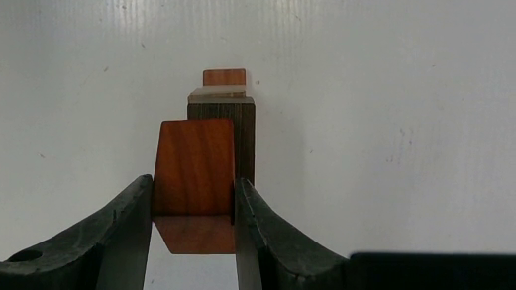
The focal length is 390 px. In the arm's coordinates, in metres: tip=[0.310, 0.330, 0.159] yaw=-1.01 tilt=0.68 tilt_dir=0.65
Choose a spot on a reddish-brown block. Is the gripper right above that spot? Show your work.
Reddish-brown block: pixel (194, 167)
Where the gripper would land: (193, 185)
Error right in the picture: about 0.001 m
Error up in the picture: about 0.008 m
Picture right, in the arm's axes = (cos(yaw), sin(yaw)) = (cos(-1.01), sin(-1.01)) = (0.532, -0.847)
Picture up, in the arm's axes = (-sin(yaw), cos(yaw)) = (0.847, 0.532)
Move = error right * picture right + error up * picture up = 0.001 * (0.532, -0.847) + 0.008 * (0.847, 0.532) = (0.007, 0.003) m
Target = tip + move = (0.310, 0.330) + (0.007, 0.003) = (0.317, 0.333) m
Distance to move = sqrt(0.007^2 + 0.003^2) = 0.008 m
Lined up (within 0.02 m)? 0.008 < 0.02, so yes
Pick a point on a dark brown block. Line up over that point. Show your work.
Dark brown block: pixel (245, 132)
Where the gripper would land: (193, 185)
Error right in the picture: about 0.020 m
Error up in the picture: about 0.016 m
Picture right, in the arm's axes = (cos(yaw), sin(yaw)) = (cos(-1.01), sin(-1.01)) = (0.532, -0.847)
Picture up, in the arm's axes = (-sin(yaw), cos(yaw)) = (0.847, 0.532)
Move = error right * picture right + error up * picture up = 0.020 * (0.532, -0.847) + 0.016 * (0.847, 0.532) = (0.024, -0.008) m
Target = tip + move = (0.310, 0.330) + (0.024, -0.008) = (0.334, 0.322) m
Distance to move = sqrt(0.024^2 + (-0.008)^2) = 0.025 m
Lined up to begin with (within 0.02 m)? 0.025 >= 0.02, so no
